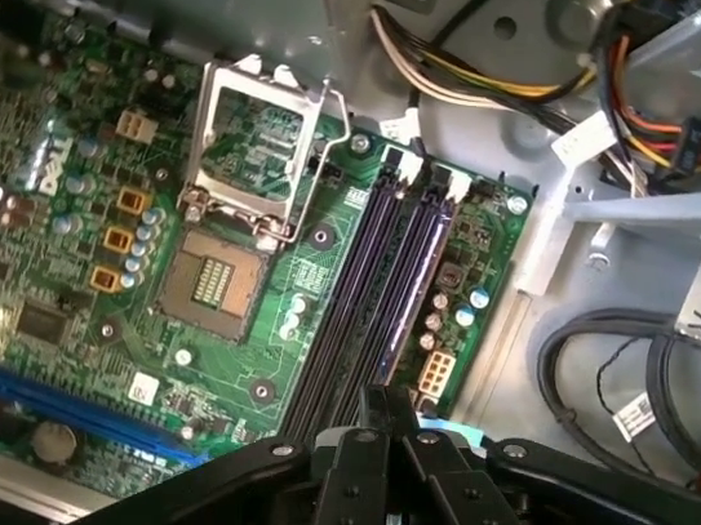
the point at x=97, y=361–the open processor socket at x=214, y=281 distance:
67 millimetres.
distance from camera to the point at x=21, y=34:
208 millimetres.
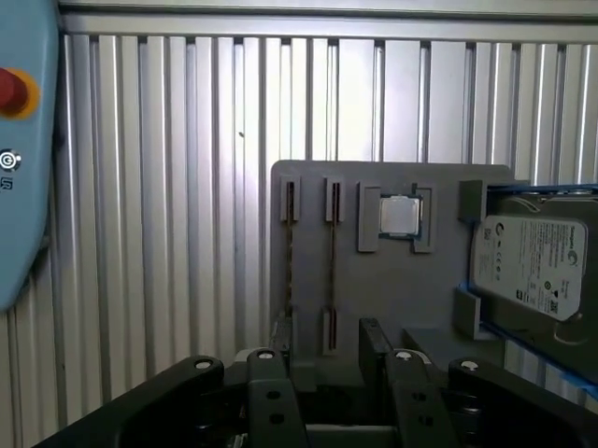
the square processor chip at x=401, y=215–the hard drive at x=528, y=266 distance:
100 millimetres.
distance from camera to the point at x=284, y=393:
91 millimetres.
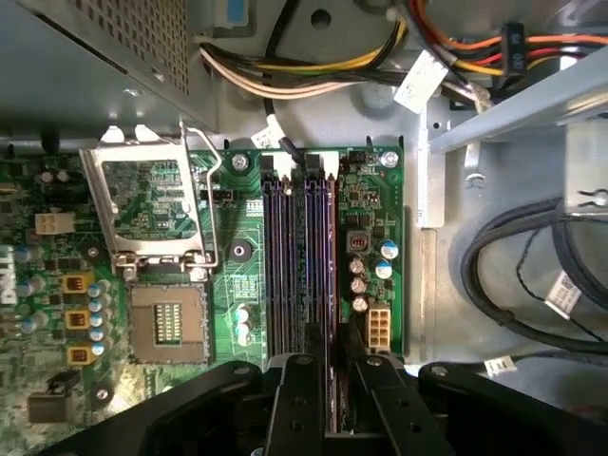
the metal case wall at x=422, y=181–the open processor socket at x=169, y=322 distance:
146 millimetres.
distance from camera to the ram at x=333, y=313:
171 millimetres.
